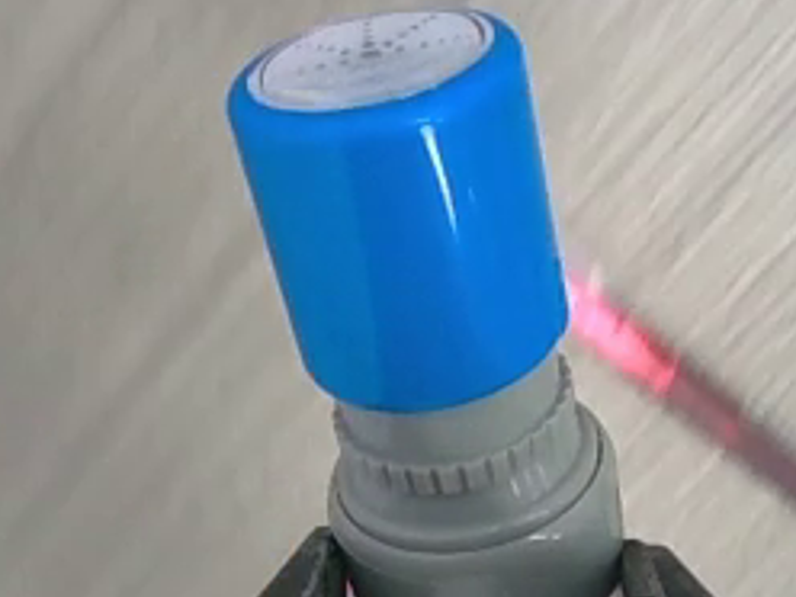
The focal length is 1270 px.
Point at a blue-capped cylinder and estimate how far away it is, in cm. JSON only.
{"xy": [386, 142], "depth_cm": 10.8}
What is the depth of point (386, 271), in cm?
11.5
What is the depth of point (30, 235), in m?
0.26
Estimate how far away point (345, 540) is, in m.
0.14
